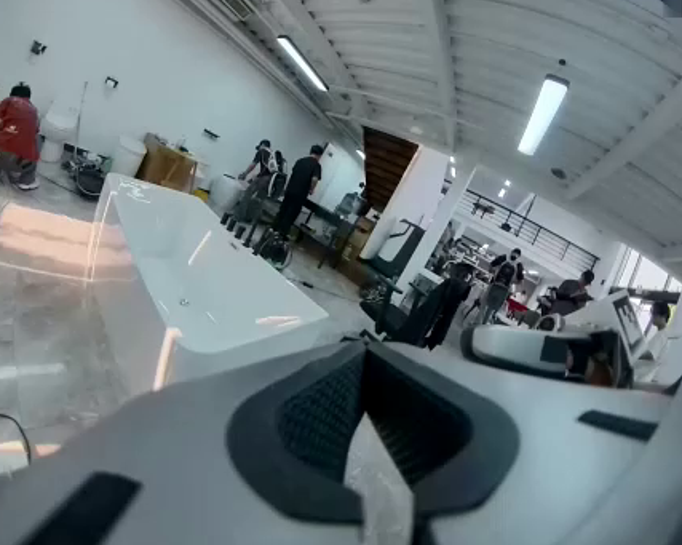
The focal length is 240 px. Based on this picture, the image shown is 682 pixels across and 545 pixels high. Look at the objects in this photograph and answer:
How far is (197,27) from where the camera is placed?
2047mm

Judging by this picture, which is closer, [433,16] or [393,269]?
[433,16]

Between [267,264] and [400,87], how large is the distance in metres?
2.884

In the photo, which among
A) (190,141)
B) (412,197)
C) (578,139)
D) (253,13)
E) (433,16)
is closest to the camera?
(433,16)

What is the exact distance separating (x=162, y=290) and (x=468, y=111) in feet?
11.192

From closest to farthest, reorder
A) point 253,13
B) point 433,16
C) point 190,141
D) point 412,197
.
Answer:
point 433,16 < point 253,13 < point 190,141 < point 412,197

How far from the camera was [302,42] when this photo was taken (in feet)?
7.857

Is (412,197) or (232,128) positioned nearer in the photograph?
(232,128)

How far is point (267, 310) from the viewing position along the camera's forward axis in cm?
124.9

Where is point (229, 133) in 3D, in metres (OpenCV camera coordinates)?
(-1.994, -2.308, 3.547)

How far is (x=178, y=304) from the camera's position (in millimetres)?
1295

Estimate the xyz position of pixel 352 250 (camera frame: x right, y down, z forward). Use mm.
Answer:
(186, -373, 4044)

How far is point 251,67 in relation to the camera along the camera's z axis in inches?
119.61

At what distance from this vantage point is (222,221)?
1.490m

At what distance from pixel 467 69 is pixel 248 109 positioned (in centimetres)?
358.4

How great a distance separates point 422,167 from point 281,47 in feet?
10.300

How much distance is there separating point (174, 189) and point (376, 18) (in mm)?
2897

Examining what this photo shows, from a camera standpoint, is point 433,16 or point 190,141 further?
point 190,141

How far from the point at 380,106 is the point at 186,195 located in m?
3.360

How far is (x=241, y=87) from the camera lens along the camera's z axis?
3.160 metres

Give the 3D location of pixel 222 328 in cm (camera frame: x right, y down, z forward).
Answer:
(-65.3, 32.3, 130.1)

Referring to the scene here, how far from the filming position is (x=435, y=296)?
1541 mm

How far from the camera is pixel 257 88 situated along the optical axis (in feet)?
11.078
